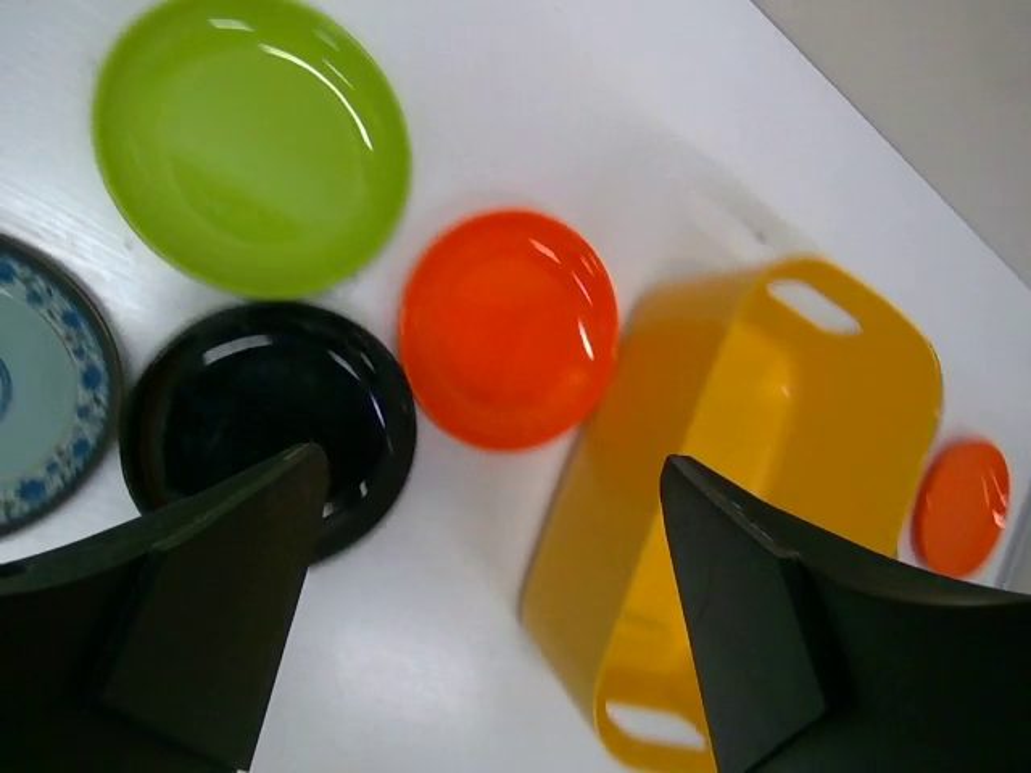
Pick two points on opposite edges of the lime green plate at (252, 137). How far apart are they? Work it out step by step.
Physical size ≈ 15.0 cm
Edge pixels: (95, 148), (408, 148)
Size in the image = 408 − 95 = 313 px
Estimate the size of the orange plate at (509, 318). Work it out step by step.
Physical size ≈ 14.6 cm
Edge pixels: (509, 211), (509, 448)
Size in the image = 448 − 211 = 237 px
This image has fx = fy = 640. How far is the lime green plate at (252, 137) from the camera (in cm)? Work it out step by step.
Distance from the camera = focal length × physical size ÷ size in the image = 640 × 15.0 ÷ 313 = 30.7 cm
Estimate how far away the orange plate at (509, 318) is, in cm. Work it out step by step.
Distance from the camera = focal length × physical size ÷ size in the image = 640 × 14.6 ÷ 237 = 39.4 cm
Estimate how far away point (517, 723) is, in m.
0.446
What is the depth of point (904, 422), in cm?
44.7
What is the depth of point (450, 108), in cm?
37.1
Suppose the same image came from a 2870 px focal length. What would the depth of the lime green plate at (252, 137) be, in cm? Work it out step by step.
Distance from the camera = focal length × physical size ÷ size in the image = 2870 × 15.0 ÷ 313 = 137.5 cm
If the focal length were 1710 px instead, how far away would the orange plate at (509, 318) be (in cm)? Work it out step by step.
Distance from the camera = focal length × physical size ÷ size in the image = 1710 × 14.6 ÷ 237 = 105.3 cm
